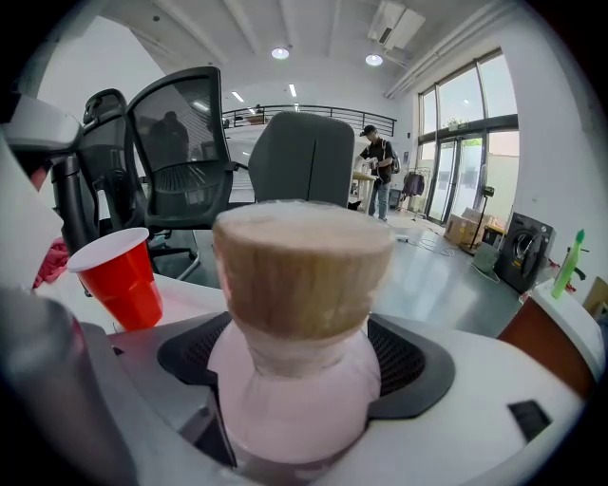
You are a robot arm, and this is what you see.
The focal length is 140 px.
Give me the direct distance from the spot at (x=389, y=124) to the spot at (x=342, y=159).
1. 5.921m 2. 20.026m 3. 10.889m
1
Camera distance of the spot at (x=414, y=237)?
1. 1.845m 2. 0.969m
1
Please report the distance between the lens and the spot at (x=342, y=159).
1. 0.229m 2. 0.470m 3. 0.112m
2
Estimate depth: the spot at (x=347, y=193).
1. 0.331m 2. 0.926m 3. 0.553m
3
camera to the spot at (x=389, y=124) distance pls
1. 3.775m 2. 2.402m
1
